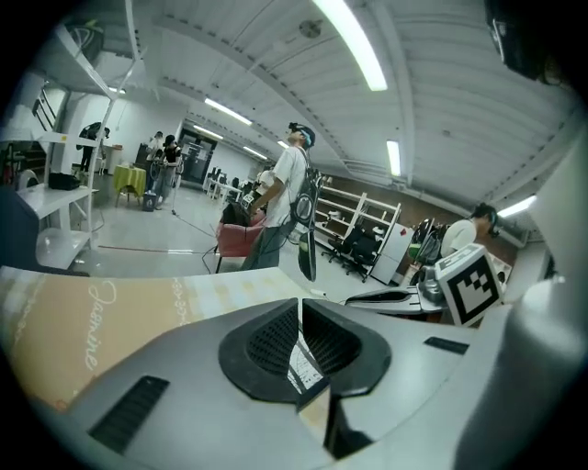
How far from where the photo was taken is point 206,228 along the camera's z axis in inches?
100.61

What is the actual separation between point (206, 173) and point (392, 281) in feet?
26.71

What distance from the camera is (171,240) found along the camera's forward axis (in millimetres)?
1650

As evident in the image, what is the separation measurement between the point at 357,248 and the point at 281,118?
3905 millimetres

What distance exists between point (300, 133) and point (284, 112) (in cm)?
260.5

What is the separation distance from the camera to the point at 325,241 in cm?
456.3

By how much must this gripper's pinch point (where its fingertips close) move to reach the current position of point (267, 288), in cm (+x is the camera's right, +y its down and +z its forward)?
(-8.5, 10.5, 26.0)

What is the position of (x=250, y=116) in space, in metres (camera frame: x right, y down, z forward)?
(-1.310, -3.396, 3.250)

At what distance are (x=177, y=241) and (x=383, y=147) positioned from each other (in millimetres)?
4324

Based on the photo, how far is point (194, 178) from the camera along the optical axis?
17.222ft

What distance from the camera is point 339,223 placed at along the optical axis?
14.257 feet

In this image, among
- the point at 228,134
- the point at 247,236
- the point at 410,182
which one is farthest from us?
the point at 228,134

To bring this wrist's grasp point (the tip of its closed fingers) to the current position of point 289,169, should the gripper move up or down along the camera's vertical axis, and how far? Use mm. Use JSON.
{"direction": "up", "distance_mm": 504}

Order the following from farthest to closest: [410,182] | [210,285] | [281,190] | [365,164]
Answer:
[365,164] > [410,182] > [281,190] > [210,285]

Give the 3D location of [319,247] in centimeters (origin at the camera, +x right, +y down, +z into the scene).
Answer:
(77.2, 48.6, 443.9)

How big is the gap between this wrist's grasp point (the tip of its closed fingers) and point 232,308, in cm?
23.1

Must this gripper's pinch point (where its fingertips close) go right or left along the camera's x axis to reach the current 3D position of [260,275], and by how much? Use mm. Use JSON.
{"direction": "left", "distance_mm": 115}

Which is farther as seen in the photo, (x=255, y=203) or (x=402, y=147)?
(x=402, y=147)

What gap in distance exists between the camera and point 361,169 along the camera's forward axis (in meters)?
3.71

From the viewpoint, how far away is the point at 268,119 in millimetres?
3243

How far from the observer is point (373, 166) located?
3.38 meters

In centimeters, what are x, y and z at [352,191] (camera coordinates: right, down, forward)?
(187.8, -135.7, 430.7)

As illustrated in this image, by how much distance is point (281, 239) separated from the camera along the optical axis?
110.6 cm

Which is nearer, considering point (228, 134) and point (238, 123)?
point (238, 123)

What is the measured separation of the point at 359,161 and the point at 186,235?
15.269 feet

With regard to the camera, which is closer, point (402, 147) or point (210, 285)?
point (210, 285)

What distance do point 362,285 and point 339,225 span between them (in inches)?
83.75
